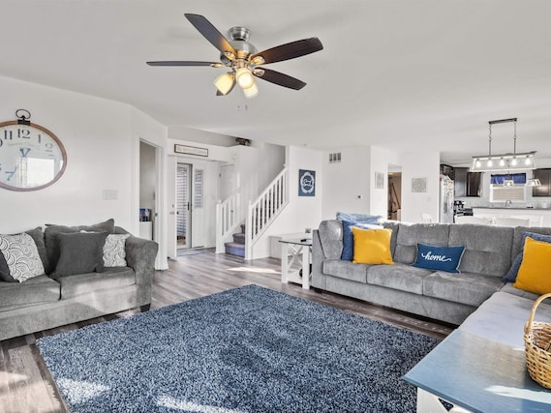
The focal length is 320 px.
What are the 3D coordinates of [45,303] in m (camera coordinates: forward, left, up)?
(2.80, 1.98, -0.83)

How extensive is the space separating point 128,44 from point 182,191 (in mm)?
5102

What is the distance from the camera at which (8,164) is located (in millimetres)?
3446

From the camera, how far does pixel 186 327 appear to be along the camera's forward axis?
9.46ft

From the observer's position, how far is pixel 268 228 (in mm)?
6660

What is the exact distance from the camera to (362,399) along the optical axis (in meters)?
1.86

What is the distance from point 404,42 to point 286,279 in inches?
127

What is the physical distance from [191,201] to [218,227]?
1.06 meters

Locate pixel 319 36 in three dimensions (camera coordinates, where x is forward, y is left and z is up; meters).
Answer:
(2.44, -0.33, 1.30)

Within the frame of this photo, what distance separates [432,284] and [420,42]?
6.99 ft

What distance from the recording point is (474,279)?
2.98 metres

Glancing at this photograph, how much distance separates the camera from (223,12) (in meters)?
2.15

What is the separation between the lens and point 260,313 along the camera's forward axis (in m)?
3.24

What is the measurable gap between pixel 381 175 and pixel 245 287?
4835mm

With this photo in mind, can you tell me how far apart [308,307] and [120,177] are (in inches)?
116

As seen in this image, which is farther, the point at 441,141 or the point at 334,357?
the point at 441,141

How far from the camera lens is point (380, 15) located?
84.1 inches

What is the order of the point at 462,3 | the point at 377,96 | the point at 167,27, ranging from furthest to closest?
the point at 377,96 > the point at 167,27 > the point at 462,3

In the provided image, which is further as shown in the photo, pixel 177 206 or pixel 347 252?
pixel 177 206

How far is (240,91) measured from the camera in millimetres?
3744

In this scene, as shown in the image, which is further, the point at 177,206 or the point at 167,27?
the point at 177,206

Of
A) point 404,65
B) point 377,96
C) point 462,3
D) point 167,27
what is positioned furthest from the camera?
point 377,96

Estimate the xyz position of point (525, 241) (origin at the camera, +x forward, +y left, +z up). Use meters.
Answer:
(2.85, -2.26, -0.32)
